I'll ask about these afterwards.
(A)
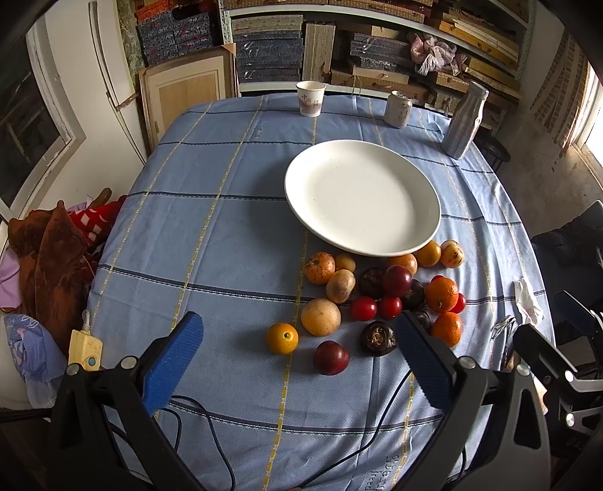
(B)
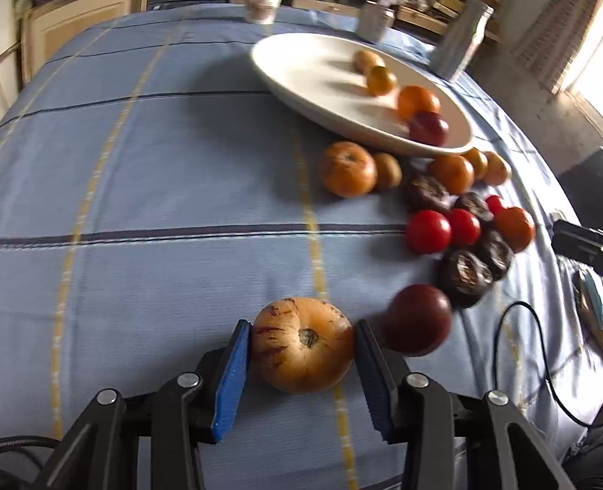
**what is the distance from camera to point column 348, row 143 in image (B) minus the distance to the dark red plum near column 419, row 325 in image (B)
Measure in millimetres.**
62

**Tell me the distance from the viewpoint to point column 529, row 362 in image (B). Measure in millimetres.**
163

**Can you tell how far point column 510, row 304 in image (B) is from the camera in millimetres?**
189

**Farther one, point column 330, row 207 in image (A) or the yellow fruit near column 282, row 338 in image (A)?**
point column 330, row 207 in image (A)

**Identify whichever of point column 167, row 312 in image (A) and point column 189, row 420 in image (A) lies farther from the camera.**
point column 167, row 312 in image (A)

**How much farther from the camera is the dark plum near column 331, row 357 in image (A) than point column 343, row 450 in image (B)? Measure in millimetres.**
106

